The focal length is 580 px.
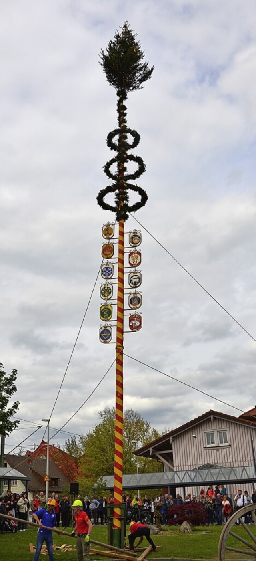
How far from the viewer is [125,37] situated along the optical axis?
814 inches

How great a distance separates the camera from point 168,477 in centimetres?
3741

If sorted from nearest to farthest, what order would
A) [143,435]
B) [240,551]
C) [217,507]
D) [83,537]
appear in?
[240,551] → [83,537] → [217,507] → [143,435]

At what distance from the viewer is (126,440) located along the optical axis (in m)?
66.4

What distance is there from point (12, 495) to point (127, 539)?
8.56m

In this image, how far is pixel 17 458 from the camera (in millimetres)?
77562

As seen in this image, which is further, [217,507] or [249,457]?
[249,457]

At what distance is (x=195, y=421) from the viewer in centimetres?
4003

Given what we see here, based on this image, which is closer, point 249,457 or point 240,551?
point 240,551

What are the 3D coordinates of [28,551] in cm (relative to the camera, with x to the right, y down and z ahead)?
(-320, 869, 1847)

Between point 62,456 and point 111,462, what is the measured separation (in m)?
14.4

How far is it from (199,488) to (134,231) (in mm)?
24446

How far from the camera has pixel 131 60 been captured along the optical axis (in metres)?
20.3

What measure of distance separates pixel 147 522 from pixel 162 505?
3.98ft

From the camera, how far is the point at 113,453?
61.6 m

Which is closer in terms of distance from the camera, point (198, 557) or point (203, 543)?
point (198, 557)

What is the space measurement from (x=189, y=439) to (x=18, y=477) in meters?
12.4

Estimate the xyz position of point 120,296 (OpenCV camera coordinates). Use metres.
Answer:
(-0.26, 0.55, 19.42)

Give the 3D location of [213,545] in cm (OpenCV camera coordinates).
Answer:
(281, 867, 1889)

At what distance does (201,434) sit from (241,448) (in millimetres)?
2951

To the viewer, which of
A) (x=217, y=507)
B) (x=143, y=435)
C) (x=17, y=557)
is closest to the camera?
(x=17, y=557)

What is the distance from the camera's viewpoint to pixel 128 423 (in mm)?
68875

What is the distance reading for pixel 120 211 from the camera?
1992 cm
